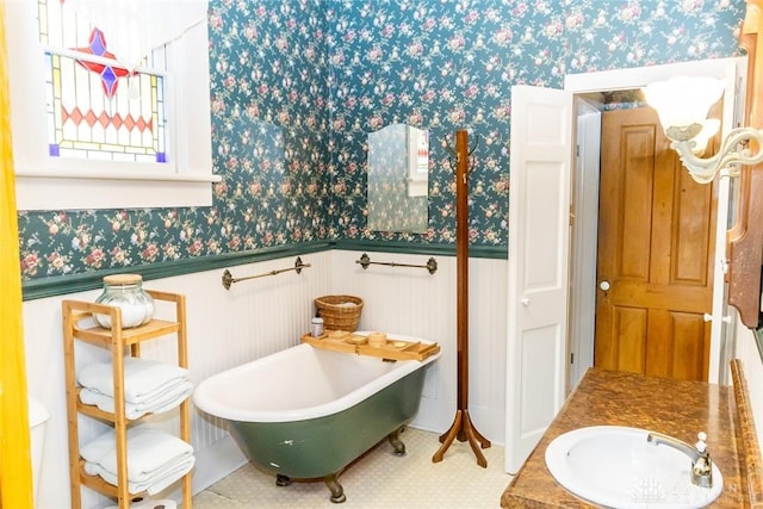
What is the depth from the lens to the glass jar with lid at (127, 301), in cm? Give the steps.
Edges: (95, 301), (154, 301)
Actual span across the line of sight ~ 23.2 cm
Span in pixels = 154 - 95 = 59 px
Focal length ~ 600 px
Depth = focal length * actual span / span in pixels = 600 * 23.2 / 59 = 235.9 cm
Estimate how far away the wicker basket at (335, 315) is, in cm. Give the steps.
Edges: (313, 305), (363, 305)
Actual span across the line of sight ~ 32.1 cm
Span in pixels = 363 - 313 = 50 px
Depth = focal length * actual span / span in pixels = 600 * 32.1 / 50 = 385.2 cm
